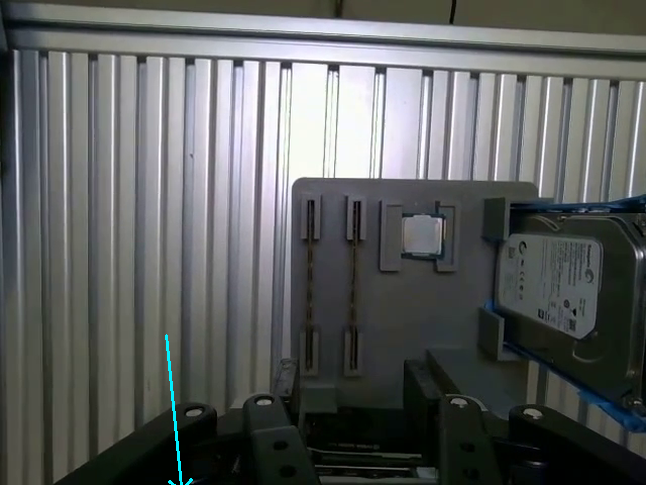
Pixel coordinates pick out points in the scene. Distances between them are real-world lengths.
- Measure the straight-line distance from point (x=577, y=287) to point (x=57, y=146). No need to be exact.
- 40 centimeters
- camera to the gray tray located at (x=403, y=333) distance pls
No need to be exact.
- 34 centimeters
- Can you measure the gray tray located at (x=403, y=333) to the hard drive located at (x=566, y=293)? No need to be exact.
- 13 centimeters
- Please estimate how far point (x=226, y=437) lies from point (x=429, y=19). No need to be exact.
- 35 centimeters
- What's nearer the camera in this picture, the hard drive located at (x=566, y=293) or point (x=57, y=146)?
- the hard drive located at (x=566, y=293)
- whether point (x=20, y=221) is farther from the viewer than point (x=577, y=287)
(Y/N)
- Y
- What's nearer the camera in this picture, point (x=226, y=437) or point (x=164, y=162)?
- point (x=226, y=437)
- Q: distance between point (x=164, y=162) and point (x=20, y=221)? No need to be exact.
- 13 centimeters
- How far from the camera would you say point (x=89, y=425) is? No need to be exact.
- 35 centimeters
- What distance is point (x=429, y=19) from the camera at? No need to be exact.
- 33 centimeters
